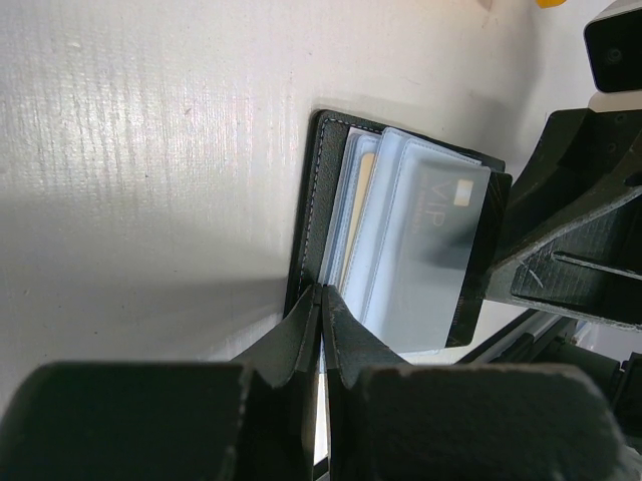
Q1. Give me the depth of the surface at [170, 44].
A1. That's 9.4 centimeters.

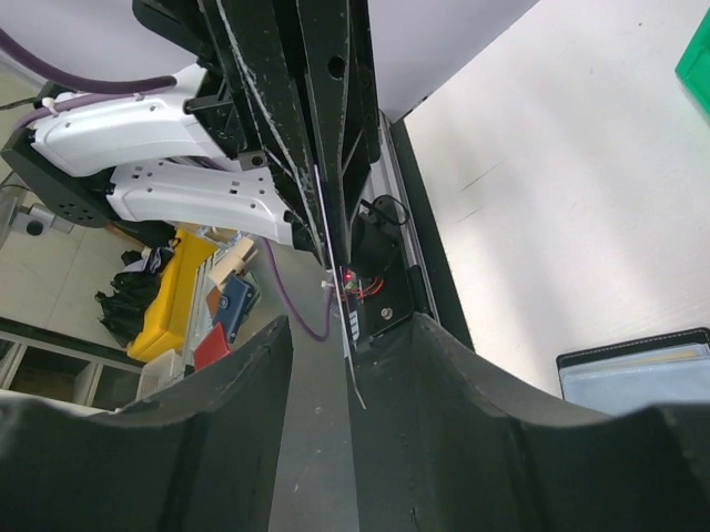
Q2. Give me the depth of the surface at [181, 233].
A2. That's 267.1 centimeters.

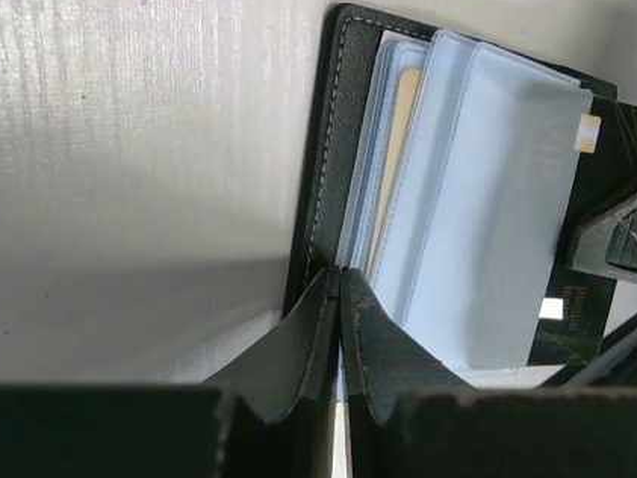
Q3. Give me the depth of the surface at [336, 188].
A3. That's 14.0 centimeters.

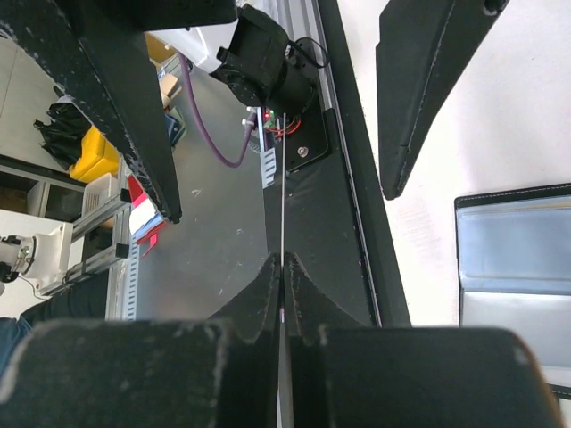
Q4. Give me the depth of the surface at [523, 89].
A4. That's 30.7 centimeters.

